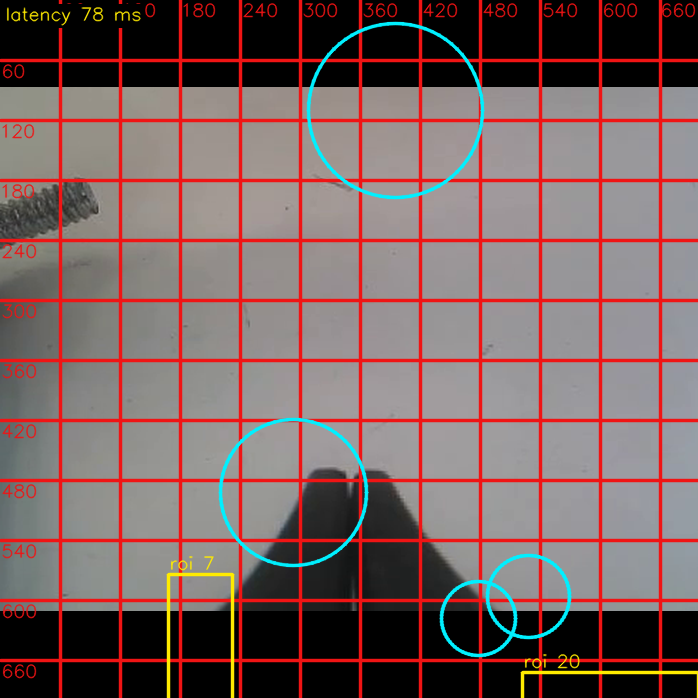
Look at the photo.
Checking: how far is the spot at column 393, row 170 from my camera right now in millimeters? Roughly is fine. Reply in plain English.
Roughly 426 mm.
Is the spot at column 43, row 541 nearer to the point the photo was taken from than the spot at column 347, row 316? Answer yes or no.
yes
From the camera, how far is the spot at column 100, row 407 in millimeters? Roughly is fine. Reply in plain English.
Around 336 mm.
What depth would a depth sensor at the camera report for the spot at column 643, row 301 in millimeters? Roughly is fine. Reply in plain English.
About 313 mm.
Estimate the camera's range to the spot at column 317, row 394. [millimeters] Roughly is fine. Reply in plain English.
Roughly 313 mm from the viewpoint.
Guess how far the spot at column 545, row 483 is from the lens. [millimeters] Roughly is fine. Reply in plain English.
Roughly 260 mm from the viewpoint.
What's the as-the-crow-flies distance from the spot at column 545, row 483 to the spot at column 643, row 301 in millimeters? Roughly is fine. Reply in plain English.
It comes to 105 mm.
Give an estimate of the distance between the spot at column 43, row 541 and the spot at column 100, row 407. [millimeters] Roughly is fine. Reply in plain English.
Roughly 70 mm in a straight line.
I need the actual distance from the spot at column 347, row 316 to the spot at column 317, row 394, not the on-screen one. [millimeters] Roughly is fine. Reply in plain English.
Best guess: 49 mm.
